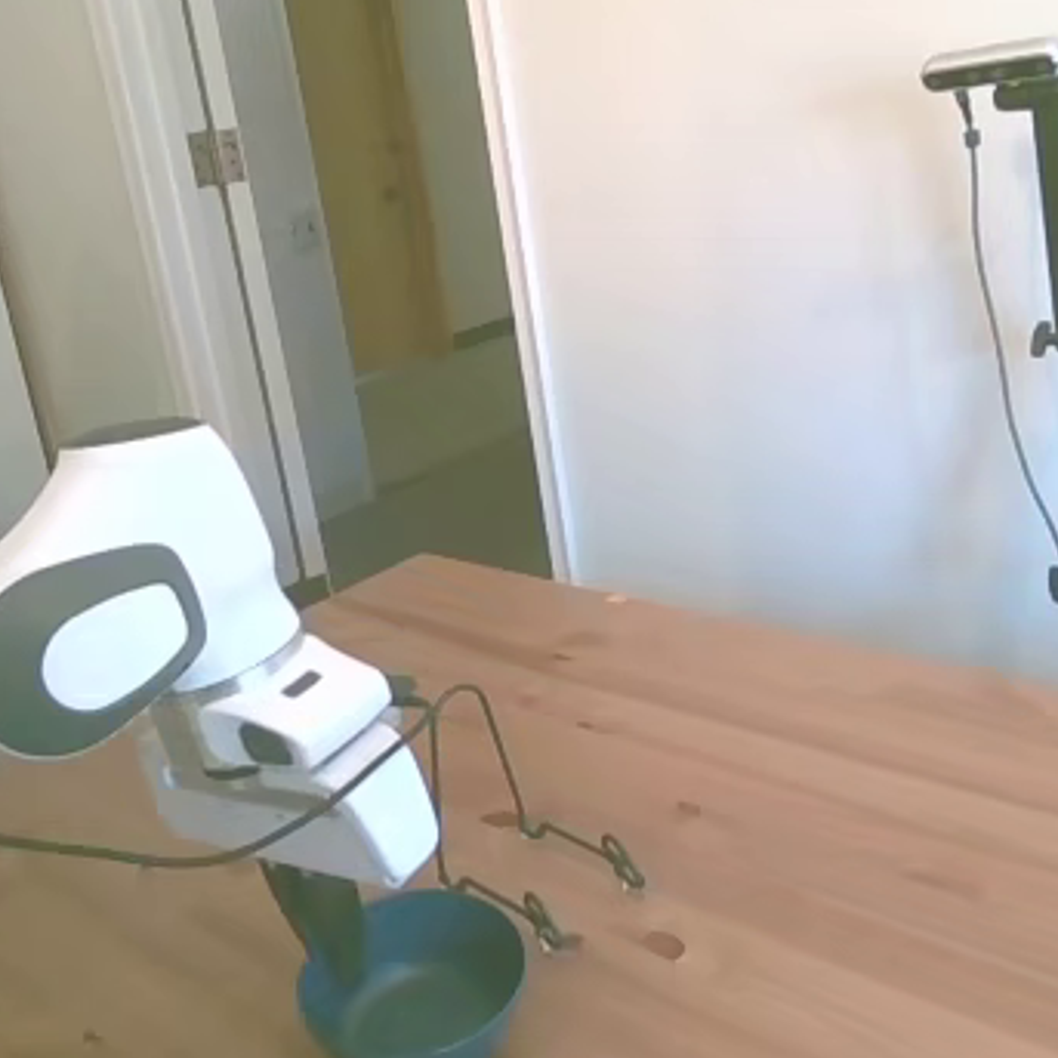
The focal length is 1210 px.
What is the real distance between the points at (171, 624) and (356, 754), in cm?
11.5
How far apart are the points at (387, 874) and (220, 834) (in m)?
0.133
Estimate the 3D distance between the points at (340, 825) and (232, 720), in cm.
7.7
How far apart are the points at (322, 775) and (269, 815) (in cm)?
7.9
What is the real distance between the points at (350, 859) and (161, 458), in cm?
22.6
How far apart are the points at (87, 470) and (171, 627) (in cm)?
8.6
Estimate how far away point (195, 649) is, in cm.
57.2
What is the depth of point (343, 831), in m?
0.617
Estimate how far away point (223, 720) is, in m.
0.605
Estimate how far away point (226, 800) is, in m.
0.670
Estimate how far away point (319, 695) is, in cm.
61.1
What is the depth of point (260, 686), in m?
0.616
